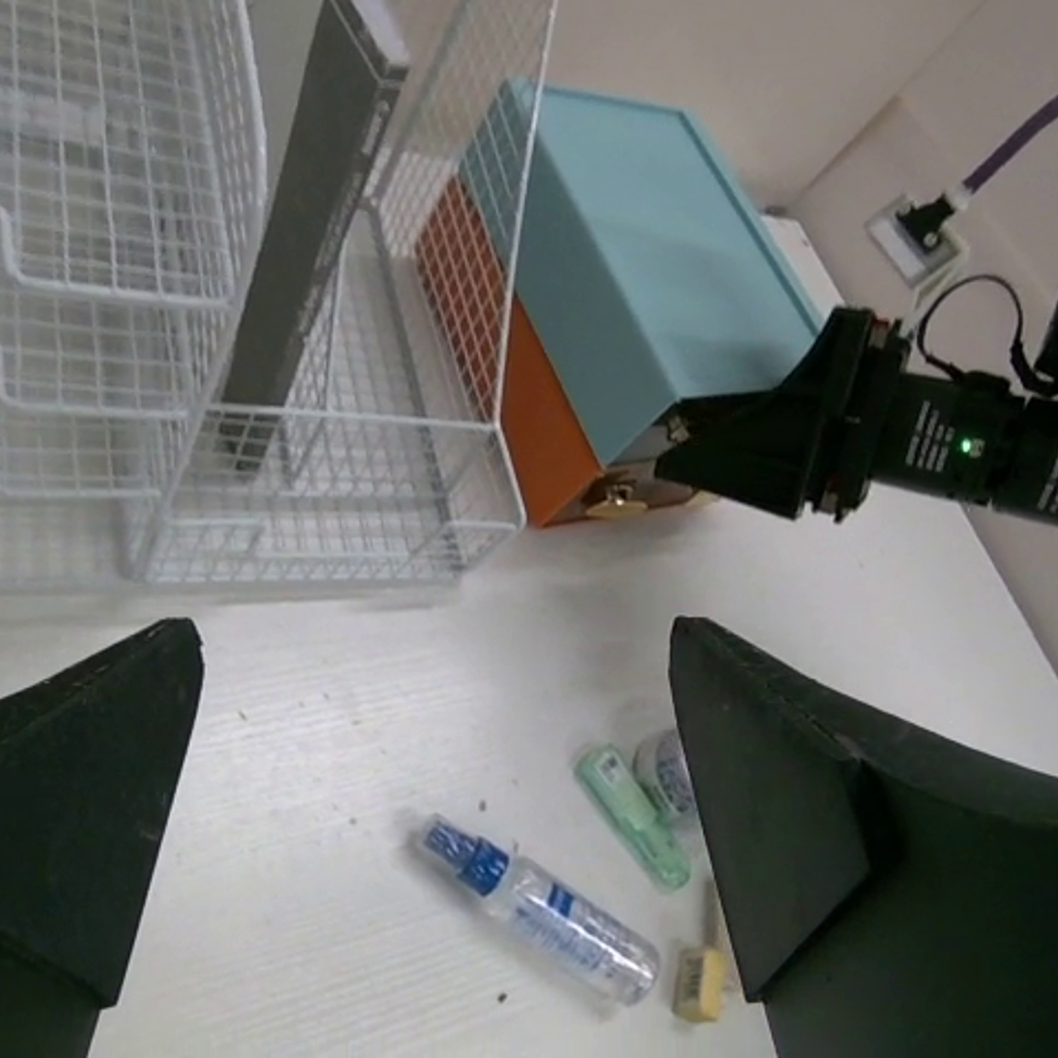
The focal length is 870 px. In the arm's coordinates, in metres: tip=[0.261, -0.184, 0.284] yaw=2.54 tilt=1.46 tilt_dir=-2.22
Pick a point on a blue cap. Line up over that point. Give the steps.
Blue cap: at (468, 858)
Where the gripper would land: (170, 898)
Offset right in the picture ≈ 0.130 m
Offset up in the picture ≈ 0.024 m
Picture right, in the arm's axes = (cos(yaw), sin(yaw)) = (cos(2.54), sin(2.54)) = (-0.824, 0.566)
Picture up, in the arm's axes = (-sin(yaw), cos(yaw)) = (-0.566, -0.824)
Move = offset right * picture right + offset up * picture up = 0.130 * (-0.824, 0.566) + 0.024 * (-0.566, -0.824) = (-0.121, 0.054) m
Goal = tip + move = (0.261, -0.184) + (-0.121, 0.054) = (0.140, -0.130) m
Distance to move = sqrt((-0.121)^2 + 0.054^2) = 0.133 m
Lined up to begin with (within 0.02 m)? 0.133 >= 0.02, so no
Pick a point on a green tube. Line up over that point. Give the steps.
Green tube: at (633, 814)
Where the gripper would land: (170, 898)
Offset right in the picture ≈ 0.234 m
Offset up in the picture ≈ 0.057 m
Picture right, in the arm's axes = (cos(yaw), sin(yaw)) = (cos(2.54), sin(2.54)) = (-0.824, 0.566)
Picture up, in the arm's axes = (-sin(yaw), cos(yaw)) = (-0.566, -0.824)
Move = offset right * picture right + offset up * picture up = 0.234 * (-0.824, 0.566) + 0.057 * (-0.566, -0.824) = (-0.225, 0.085) m
Goal = tip + move = (0.261, -0.184) + (-0.225, 0.085) = (0.036, -0.099) m
Distance to move = sqrt((-0.225)^2 + 0.085^2) = 0.241 m
Lined up to begin with (within 0.02 m)? 0.241 >= 0.02, so no
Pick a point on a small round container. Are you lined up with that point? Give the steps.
Small round container: at (666, 772)
Where the gripper would land: (170, 898)
Offset right in the picture ≈ 0.247 m
Offset up in the picture ≈ 0.078 m
Picture right, in the arm's axes = (cos(yaw), sin(yaw)) = (cos(2.54), sin(2.54)) = (-0.824, 0.566)
Picture up, in the arm's axes = (-sin(yaw), cos(yaw)) = (-0.566, -0.824)
Move = offset right * picture right + offset up * picture up = 0.247 * (-0.824, 0.566) + 0.078 * (-0.566, -0.824) = (-0.248, 0.076) m
Goal = tip + move = (0.261, -0.184) + (-0.248, 0.076) = (0.013, -0.108) m
Distance to move = sqrt((-0.248)^2 + 0.076^2) = 0.259 m
Lined up (within 0.02 m)? 0.259 >= 0.02, so no
